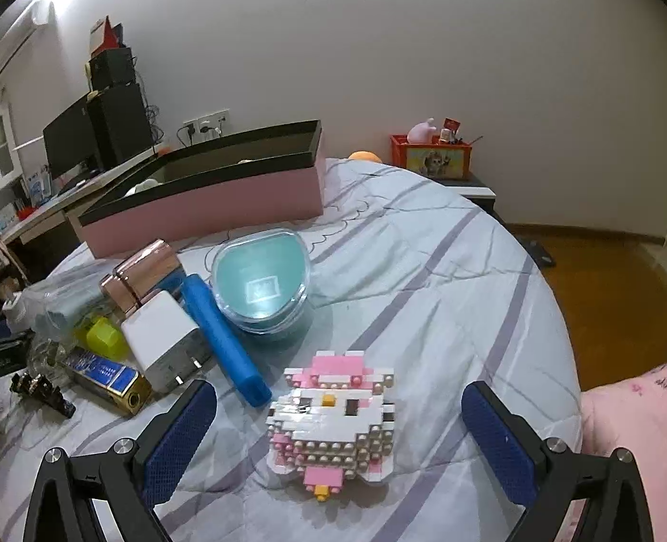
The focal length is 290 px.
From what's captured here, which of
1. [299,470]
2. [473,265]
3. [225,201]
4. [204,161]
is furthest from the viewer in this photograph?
[204,161]

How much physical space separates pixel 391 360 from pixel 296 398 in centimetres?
5.0

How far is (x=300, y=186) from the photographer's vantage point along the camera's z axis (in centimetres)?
23.5

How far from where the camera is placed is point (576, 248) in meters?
1.355

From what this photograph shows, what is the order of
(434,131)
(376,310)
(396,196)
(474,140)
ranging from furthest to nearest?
1. (474,140)
2. (434,131)
3. (396,196)
4. (376,310)

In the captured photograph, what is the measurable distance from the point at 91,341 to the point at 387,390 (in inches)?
7.18

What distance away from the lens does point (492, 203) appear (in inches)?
40.49

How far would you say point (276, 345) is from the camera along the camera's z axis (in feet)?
0.457

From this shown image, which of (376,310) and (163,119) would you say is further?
(163,119)

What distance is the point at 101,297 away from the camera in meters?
0.150

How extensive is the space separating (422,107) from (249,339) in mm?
1358

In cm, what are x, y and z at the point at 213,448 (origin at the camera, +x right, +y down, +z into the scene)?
(-5.0, 7.1, 9.7)

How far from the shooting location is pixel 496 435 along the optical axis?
0.071m

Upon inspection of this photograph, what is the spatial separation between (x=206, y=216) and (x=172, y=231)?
0.138ft

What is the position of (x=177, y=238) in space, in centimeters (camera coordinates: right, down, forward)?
(-15.1, -3.5, 25.7)

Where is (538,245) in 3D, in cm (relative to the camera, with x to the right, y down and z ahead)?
(114.9, -17.1, 136.5)

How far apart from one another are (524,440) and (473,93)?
148.5 cm

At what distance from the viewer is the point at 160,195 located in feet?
0.761

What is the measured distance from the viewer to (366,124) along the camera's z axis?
121.9 centimetres

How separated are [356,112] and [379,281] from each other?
1249 millimetres

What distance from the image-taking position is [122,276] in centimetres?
14.8

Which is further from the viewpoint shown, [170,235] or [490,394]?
[170,235]

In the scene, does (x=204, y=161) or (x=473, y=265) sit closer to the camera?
(x=473, y=265)
